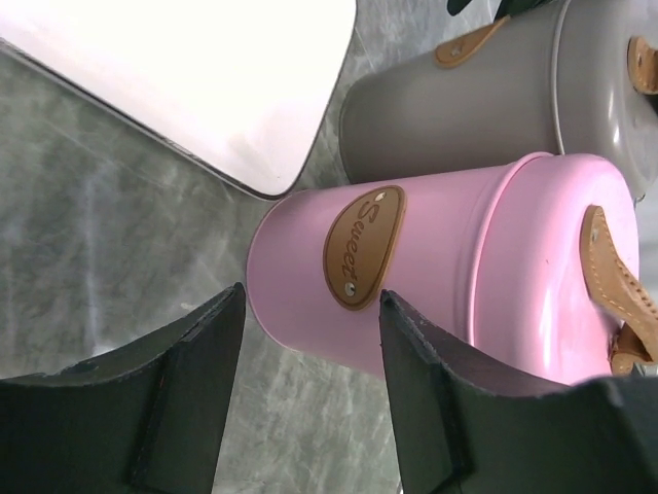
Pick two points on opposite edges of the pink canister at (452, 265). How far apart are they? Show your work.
Actual size ~ 18.4 cm
Edge pixels: (248, 260), (636, 270)
Apparent size = sqrt((636 - 248)**2 + (270 - 260)**2) = 388 px
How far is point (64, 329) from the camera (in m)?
0.171
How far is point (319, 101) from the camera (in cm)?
22.8
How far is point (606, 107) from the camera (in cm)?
16.4
